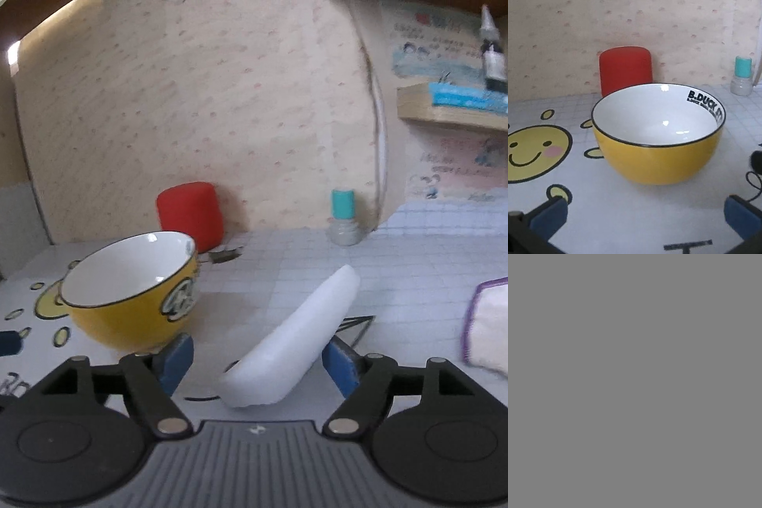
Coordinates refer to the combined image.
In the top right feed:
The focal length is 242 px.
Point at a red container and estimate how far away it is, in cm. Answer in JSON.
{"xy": [625, 70], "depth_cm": 31.3}
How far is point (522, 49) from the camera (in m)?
0.34
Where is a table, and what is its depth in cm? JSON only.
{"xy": [640, 222], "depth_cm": 18.1}
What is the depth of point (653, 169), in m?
0.17
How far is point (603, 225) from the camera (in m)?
0.18
